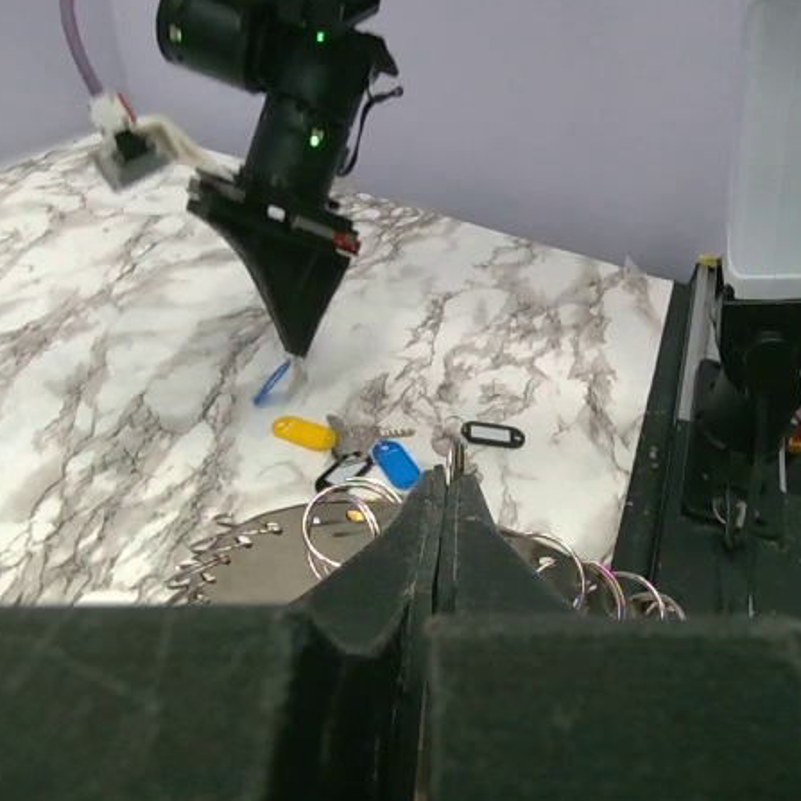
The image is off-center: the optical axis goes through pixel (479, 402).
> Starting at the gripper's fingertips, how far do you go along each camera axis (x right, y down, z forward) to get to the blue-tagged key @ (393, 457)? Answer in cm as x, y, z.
-5.4, 2.0, 34.3
